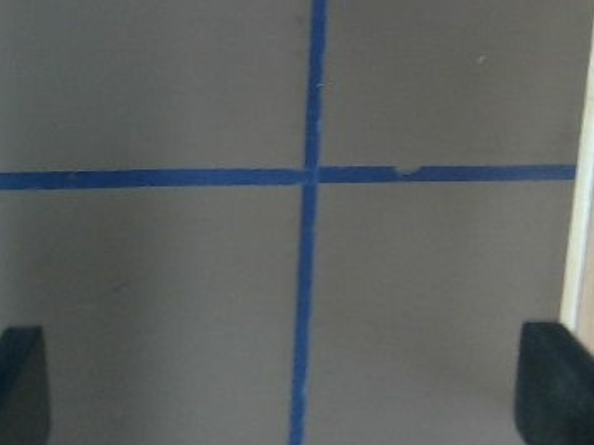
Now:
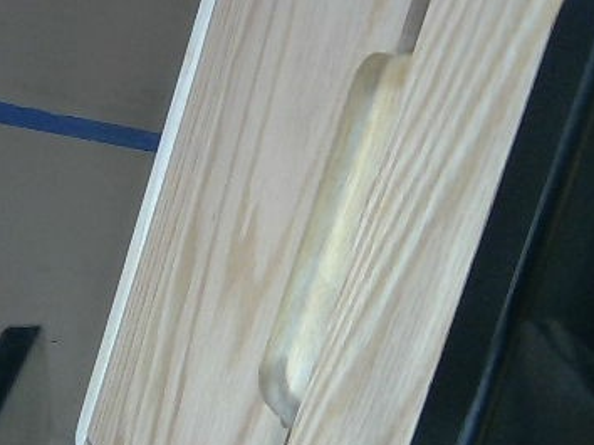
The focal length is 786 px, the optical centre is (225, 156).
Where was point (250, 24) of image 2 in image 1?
out of view
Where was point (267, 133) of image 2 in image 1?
out of view
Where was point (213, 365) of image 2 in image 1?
out of view
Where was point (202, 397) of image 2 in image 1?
out of view
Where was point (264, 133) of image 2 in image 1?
out of view
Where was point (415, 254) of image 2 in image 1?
out of view
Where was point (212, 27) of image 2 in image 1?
out of view
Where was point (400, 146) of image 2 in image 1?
out of view
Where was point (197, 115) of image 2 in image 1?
out of view
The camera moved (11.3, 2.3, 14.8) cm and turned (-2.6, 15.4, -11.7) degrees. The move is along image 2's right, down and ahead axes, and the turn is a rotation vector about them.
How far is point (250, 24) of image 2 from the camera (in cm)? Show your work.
Match in image 1: out of view, so can't triangulate
Estimated depth ≈ 33.7 cm
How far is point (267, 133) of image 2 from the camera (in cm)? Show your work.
Match in image 1: out of view, so can't triangulate
Estimated depth ≈ 30.6 cm
